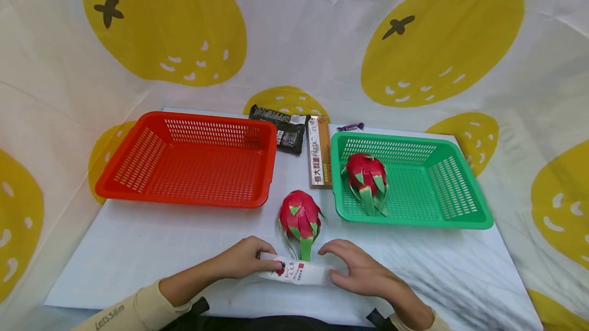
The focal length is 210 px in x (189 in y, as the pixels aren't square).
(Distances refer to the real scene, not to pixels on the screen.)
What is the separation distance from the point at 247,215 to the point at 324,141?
320mm

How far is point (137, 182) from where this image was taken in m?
0.511

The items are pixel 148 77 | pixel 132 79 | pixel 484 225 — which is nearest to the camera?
pixel 484 225

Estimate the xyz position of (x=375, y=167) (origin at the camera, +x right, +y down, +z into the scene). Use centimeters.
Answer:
(19.7, 0.8, 52.3)

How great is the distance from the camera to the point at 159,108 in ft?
2.310

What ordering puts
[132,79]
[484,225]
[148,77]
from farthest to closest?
[148,77] → [132,79] → [484,225]

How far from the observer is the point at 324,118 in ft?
2.315

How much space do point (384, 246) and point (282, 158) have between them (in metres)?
0.373

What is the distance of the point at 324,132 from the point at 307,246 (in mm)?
379

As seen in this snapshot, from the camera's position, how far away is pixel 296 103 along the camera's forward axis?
2.242 feet

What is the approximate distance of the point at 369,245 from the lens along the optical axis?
1.695 feet

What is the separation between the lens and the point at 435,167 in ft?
2.037

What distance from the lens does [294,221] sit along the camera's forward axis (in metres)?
0.446

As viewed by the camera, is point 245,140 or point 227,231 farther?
point 245,140

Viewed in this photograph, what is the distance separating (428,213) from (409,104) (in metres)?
0.359

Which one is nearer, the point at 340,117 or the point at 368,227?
the point at 368,227

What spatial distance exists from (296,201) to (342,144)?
0.232m

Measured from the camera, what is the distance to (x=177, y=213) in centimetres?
52.1

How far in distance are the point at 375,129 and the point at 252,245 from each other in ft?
1.913

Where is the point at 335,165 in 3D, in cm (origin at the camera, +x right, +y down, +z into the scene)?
(9.5, 0.3, 50.1)

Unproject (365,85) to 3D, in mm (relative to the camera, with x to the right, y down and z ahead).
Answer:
(197, -244, 595)

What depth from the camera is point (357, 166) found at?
0.533 m

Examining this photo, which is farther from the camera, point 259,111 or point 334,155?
point 259,111
